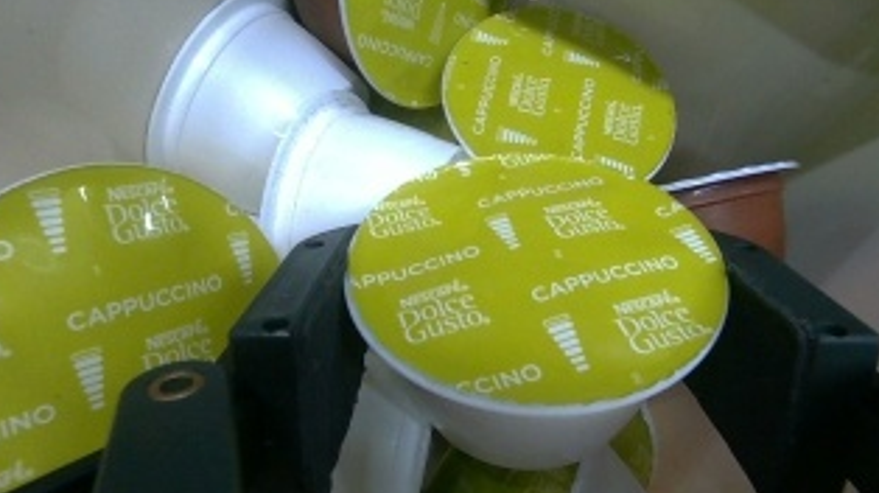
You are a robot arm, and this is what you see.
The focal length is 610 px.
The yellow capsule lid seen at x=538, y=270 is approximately 1.9 inches in width.
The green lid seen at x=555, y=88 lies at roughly 5.4 inches from the camera.
